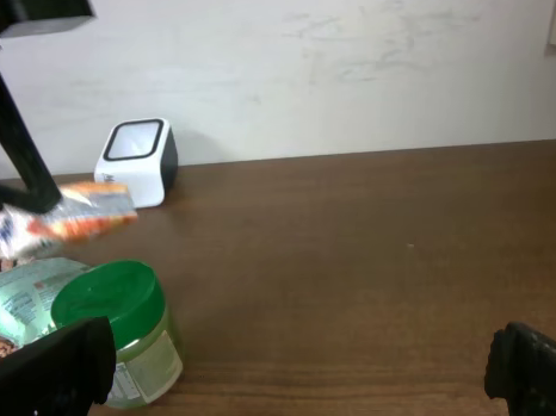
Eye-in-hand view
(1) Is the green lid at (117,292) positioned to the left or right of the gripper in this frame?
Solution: left
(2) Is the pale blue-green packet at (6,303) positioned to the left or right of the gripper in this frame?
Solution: left
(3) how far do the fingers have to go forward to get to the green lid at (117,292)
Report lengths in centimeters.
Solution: 13.2
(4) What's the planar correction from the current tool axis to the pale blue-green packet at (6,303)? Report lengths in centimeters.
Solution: 21.9 left and 11.9 down
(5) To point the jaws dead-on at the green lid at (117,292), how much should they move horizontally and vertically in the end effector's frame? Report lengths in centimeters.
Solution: 11.8 left and 8.9 down
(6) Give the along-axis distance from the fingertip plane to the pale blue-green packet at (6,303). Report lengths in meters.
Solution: 0.156
